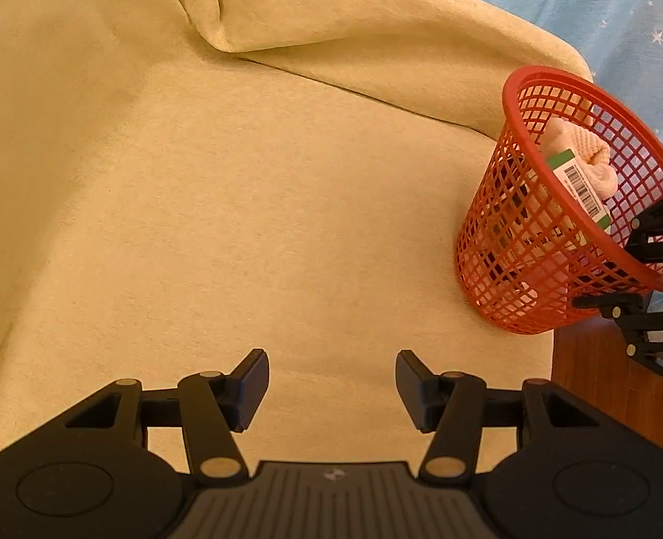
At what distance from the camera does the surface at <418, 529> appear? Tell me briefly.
Maybe 0.047 metres.
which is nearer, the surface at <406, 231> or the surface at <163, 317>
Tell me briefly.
Closer: the surface at <163, 317>
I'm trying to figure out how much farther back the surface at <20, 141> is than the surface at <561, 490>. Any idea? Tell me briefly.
The surface at <20, 141> sits 0.203 metres further back.
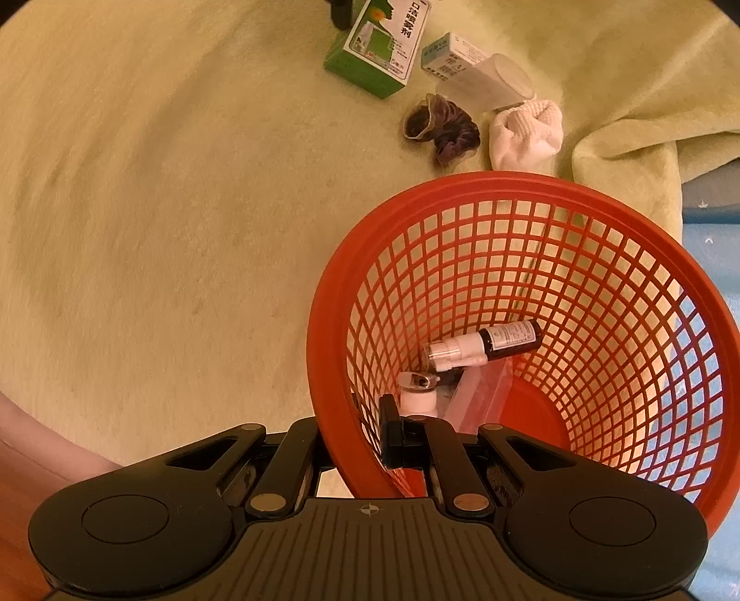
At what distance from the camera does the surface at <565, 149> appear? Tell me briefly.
Maybe 0.307 metres.
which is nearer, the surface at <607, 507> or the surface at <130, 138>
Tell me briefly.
Closer: the surface at <607, 507>
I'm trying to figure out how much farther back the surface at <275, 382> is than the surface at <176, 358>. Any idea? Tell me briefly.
The surface at <275, 382> sits 0.030 metres further back.
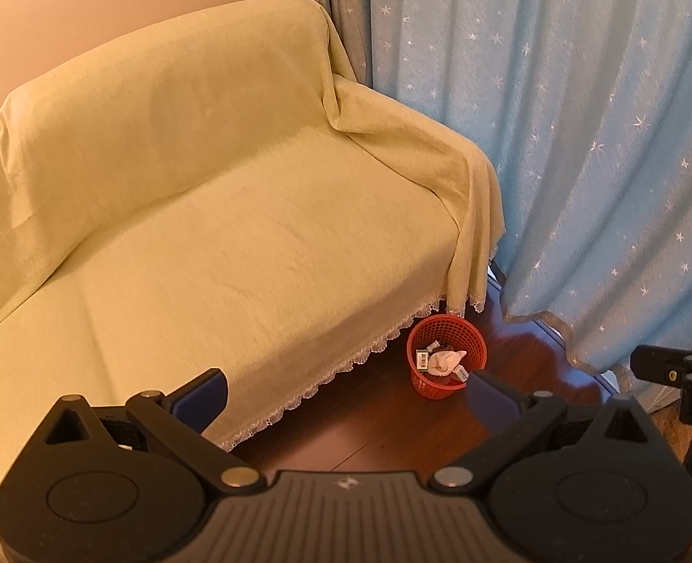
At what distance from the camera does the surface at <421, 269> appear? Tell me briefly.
Maybe 0.799 metres.
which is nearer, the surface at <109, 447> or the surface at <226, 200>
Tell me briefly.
Closer: the surface at <109, 447>
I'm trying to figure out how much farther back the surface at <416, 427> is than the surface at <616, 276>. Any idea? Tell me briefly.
The surface at <416, 427> sits 0.342 metres further back.
